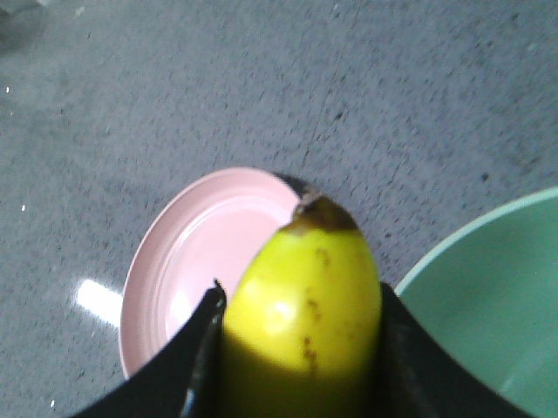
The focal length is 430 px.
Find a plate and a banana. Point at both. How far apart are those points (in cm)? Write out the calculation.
Plate: at (187, 248), depth ~ 38.3 cm
Banana: at (305, 288), depth ~ 8.3 cm
Difference across the image ~ 9.3 cm
Depth difference = 38.3 - 8.3 = 30.0 cm
Distance = sqrt(difference across the image**2 + depth difference**2) = sqrt(9.3**2 + 30.0**2) = 31.4 cm
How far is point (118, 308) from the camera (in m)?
0.408
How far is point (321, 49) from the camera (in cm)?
39.3
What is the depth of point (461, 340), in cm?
20.3
